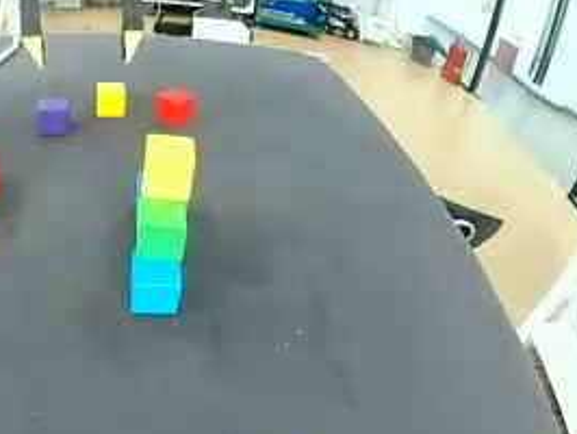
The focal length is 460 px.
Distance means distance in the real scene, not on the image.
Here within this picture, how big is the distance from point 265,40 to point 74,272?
143.21 inches

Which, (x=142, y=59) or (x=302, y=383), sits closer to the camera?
(x=302, y=383)

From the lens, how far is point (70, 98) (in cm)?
49.0

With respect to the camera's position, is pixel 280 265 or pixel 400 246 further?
pixel 400 246

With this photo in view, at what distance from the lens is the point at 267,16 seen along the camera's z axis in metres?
3.876

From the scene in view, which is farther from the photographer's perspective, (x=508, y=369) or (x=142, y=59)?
(x=142, y=59)

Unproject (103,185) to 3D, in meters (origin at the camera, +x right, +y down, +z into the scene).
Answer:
(-0.157, -0.030, 0.373)

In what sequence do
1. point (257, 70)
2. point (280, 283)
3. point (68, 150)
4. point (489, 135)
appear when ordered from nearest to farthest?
point (280, 283) → point (68, 150) → point (257, 70) → point (489, 135)

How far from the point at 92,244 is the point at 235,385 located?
5.94 inches

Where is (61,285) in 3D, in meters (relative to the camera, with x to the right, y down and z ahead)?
(-0.151, 0.044, 0.278)

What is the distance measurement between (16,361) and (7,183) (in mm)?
190

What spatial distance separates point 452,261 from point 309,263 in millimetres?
167

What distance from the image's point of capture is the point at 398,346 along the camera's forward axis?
1.081 ft

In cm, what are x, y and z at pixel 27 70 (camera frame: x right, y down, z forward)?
(-33.5, -21.9, 53.8)

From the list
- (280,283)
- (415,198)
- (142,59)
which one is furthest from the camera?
(142,59)

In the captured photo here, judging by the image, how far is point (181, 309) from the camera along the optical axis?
293 millimetres

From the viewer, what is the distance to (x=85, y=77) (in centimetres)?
54.6

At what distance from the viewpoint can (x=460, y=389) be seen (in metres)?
0.317

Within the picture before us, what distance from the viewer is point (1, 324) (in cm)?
23.8

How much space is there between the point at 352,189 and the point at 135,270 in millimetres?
273

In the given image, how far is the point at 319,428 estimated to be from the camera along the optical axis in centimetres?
25.5

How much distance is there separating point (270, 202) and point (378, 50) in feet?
14.563

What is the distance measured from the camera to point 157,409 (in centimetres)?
23.1
